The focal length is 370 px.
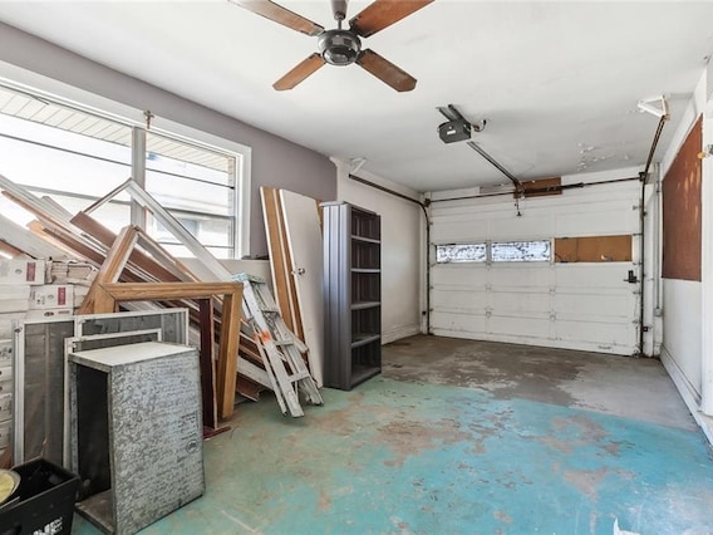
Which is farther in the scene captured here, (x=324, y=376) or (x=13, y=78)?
(x=324, y=376)

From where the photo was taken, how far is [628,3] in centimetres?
213

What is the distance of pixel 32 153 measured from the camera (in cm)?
258

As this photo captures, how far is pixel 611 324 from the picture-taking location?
5.63m

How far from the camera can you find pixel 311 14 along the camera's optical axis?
2244 millimetres

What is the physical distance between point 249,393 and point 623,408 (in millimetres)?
3320

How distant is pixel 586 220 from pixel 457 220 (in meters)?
2.06

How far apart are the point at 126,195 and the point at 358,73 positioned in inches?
84.1

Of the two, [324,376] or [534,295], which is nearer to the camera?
[324,376]

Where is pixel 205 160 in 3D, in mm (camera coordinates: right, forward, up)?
(-1516, 3665, 1075)

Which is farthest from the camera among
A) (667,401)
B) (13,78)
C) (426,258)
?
(426,258)

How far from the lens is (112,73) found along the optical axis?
9.37 ft

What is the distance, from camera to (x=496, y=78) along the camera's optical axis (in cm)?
297

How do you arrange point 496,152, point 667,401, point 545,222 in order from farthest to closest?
1. point 545,222
2. point 496,152
3. point 667,401

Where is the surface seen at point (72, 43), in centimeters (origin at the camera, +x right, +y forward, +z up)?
(-197, 253, 155)

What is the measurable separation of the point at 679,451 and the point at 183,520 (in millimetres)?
3054

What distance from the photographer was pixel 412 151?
4.82 meters

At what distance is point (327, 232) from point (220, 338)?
1508mm

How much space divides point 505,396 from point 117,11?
166 inches

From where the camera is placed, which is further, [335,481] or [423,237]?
[423,237]

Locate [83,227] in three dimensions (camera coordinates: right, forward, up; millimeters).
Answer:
(-1925, 2572, 279)

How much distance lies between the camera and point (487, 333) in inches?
260

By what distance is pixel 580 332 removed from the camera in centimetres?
588
